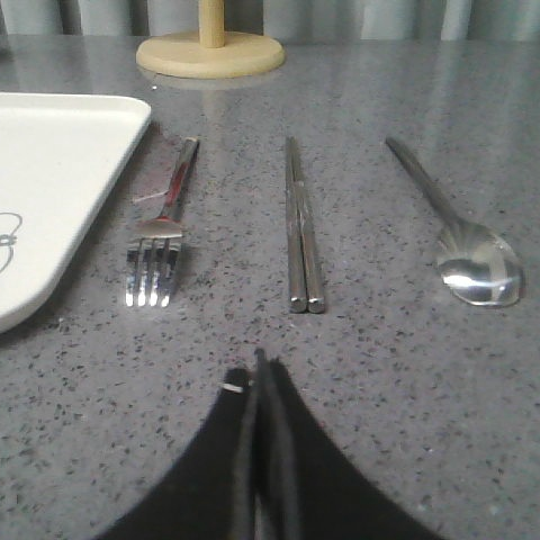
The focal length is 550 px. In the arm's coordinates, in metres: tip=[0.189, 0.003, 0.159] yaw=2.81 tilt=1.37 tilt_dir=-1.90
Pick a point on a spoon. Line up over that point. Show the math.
Spoon: at (460, 237)
Going straight down, the gripper lands: below the picture
Offset right in the picture ≈ 0.099 m
Offset up in the picture ≈ 0.156 m
Picture right, in the arm's axes = (cos(yaw), sin(yaw)) = (cos(2.81), sin(2.81)) = (-0.946, 0.326)
Picture up, in the arm's axes = (-sin(yaw), cos(yaw)) = (-0.326, -0.946)
Move = offset right · picture right + offset up · picture up = 0.099 · (-0.946, 0.326) + 0.156 · (-0.326, -0.946) = (-0.145, -0.115) m
New position = tip + move = (0.189, 0.003) + (-0.145, -0.115) = (0.044, -0.112) m
Length of the move = √((-0.145)² + (-0.115)²) = 0.185 m
Lined up already (within 0.02 m)? 0.185 ≥ 0.02, so no
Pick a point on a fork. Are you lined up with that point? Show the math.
Fork: at (159, 230)
Going straight down, the gripper lands: below the picture
Offset right in the picture ≈ -0.045 m
Offset up in the picture ≈ 0.138 m
Picture right, in the arm's axes = (cos(yaw), sin(yaw)) = (cos(2.81), sin(2.81)) = (-0.946, 0.326)
Picture up, in the arm's axes = (-sin(yaw), cos(yaw)) = (-0.326, -0.946)
Move = offset right · picture right + offset up · picture up = -0.045 · (-0.946, 0.326) + 0.138 · (-0.326, -0.946) = (-0.002, -0.145) m
New position = tip + move = (0.189, 0.003) + (-0.002, -0.145) = (0.187, -0.142) m
Length of the move = √((-0.002)² + (-0.145)²) = 0.145 m
Lined up (within 0.02 m)? 0.145 ≥ 0.02, so no
